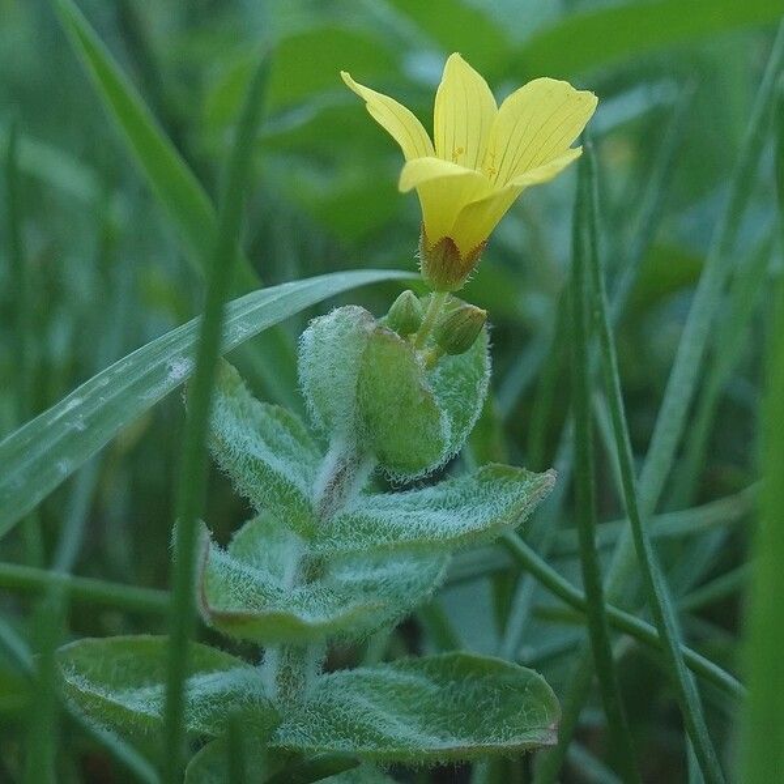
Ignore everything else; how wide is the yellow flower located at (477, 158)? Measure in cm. I'd estimate 1.4 cm.
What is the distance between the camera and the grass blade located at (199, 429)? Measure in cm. Roughly 8.4 cm from the viewpoint.
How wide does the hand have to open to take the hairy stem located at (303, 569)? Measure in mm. I'd say 2 mm.
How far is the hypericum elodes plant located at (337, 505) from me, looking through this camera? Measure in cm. 10.8 cm from the camera.
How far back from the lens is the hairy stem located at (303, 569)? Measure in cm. Its depth is about 10.8 cm.
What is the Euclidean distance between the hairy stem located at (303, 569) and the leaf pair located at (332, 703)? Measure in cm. The distance is about 0.8 cm.
